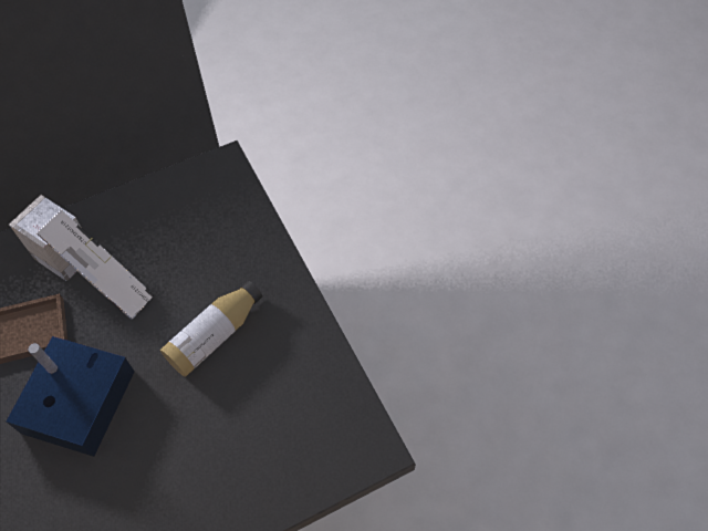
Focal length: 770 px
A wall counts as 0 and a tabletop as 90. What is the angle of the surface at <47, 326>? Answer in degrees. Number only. 90
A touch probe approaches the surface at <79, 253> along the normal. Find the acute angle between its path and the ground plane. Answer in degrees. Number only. 52
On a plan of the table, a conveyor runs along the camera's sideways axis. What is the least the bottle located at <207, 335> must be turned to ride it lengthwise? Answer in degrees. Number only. 48
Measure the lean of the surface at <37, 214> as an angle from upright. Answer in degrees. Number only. 90
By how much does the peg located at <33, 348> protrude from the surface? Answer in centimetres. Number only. 6
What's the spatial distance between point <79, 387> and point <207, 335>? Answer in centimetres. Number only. 16
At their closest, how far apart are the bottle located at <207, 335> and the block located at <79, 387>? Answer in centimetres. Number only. 4
